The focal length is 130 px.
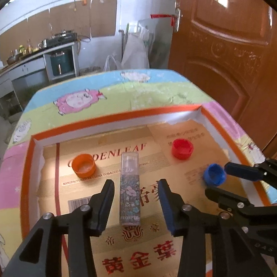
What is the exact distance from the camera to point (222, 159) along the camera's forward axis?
0.172m

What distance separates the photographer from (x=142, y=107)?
26.0 cm

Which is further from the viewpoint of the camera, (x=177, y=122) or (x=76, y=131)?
(x=177, y=122)

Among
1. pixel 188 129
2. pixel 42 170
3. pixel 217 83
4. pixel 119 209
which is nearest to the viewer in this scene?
pixel 119 209

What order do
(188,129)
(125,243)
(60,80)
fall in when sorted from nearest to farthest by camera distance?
1. (125,243)
2. (188,129)
3. (60,80)

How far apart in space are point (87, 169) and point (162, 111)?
0.144 metres

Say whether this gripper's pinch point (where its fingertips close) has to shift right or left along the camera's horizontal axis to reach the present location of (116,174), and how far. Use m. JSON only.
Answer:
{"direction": "left", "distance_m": 0.025}

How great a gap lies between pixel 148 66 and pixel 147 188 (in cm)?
133.5

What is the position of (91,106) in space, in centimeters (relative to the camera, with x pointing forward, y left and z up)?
(25.9, 9.9, 7.0)

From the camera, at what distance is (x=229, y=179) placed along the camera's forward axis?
5.97 inches

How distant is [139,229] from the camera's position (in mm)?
110

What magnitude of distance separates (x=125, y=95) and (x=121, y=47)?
1726 mm

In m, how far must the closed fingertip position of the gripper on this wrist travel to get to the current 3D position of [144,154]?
0.054

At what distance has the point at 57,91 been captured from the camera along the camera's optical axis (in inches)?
12.65

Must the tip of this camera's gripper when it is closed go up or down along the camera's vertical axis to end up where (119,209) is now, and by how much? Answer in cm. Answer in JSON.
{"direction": "down", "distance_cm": 3.1}

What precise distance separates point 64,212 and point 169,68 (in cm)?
102.0

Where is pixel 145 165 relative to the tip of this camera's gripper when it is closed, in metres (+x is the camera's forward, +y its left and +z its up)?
(0.036, -0.010, 0.012)

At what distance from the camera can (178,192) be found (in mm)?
138

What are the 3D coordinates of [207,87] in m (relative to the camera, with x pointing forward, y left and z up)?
(0.597, -0.372, 0.282)

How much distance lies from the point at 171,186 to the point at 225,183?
0.085 m

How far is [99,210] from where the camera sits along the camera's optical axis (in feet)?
0.244

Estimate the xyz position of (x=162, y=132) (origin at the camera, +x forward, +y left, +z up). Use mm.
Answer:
(206, -38, 9)

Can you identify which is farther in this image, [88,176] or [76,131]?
[76,131]

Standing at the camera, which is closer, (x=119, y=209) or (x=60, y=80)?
(x=119, y=209)

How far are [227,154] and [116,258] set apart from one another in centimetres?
21.2

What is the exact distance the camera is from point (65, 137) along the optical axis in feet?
0.582

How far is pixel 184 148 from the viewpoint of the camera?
178 millimetres
